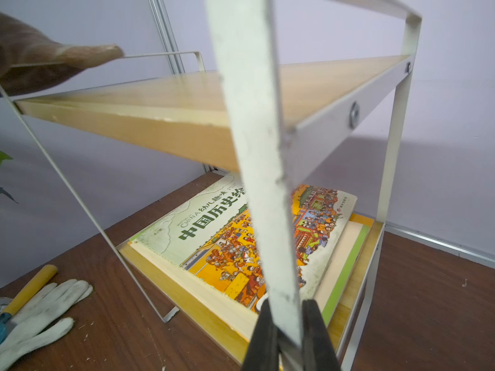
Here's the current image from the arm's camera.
**Question:** Compute the distance along the gripper's forward axis from the finger tips to the picture book @ <240, 237>. Answer in mm.
**Answer:** 143 mm

**Question:** left or right to line up w/ the picture book @ <240, 237>?
**Answer:** left

